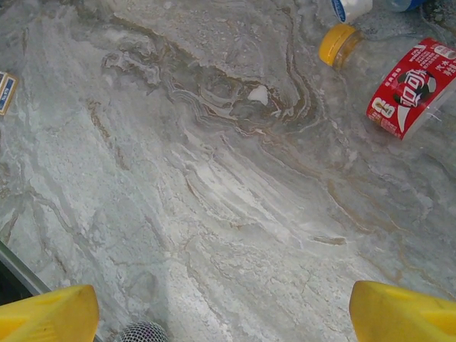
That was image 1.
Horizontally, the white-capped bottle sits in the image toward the right.
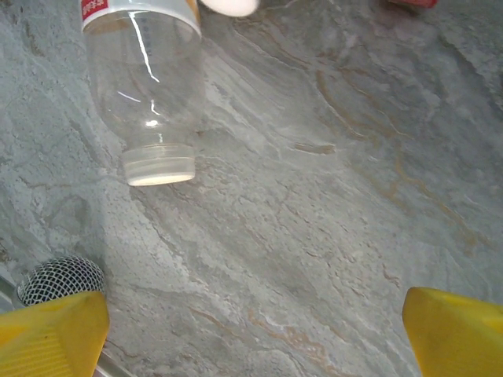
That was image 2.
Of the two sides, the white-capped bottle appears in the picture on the left.
